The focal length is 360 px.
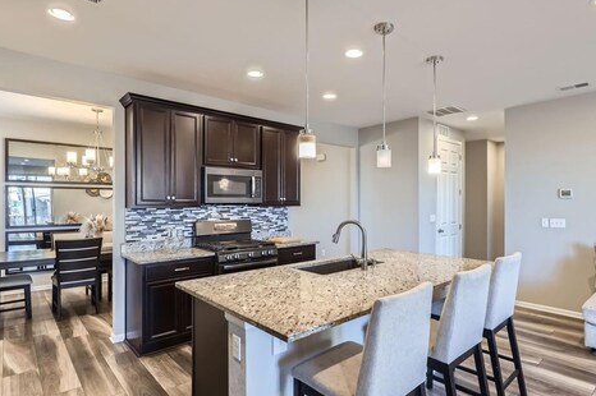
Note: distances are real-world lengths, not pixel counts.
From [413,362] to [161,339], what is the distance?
101 inches

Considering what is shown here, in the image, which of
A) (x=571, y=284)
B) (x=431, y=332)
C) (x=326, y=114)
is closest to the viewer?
(x=431, y=332)

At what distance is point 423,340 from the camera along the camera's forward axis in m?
1.64

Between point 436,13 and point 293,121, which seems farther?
point 293,121

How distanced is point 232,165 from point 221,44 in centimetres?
161

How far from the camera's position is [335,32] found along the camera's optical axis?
8.56 feet

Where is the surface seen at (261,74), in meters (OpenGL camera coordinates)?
(-0.35, 1.20, -3.55)

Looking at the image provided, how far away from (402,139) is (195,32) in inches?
142

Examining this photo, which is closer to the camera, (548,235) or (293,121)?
(548,235)

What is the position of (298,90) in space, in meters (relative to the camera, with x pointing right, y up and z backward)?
(0.02, 1.20, -4.01)

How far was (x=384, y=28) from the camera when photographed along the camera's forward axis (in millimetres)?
2515

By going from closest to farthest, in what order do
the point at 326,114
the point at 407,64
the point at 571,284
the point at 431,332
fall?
1. the point at 431,332
2. the point at 407,64
3. the point at 571,284
4. the point at 326,114

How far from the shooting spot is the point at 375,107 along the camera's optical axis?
4749mm

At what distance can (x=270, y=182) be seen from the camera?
15.2 ft

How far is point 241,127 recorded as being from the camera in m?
4.33

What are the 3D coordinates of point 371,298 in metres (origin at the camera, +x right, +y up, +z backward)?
(0.38, -0.52, -1.84)

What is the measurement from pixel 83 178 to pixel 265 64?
4478 mm

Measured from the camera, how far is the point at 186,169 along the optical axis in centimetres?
389

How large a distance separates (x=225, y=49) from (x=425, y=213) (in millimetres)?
3664

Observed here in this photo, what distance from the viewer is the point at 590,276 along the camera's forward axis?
3.91m

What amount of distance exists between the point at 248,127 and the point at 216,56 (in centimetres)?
132

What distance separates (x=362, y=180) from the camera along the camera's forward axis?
6.04 metres
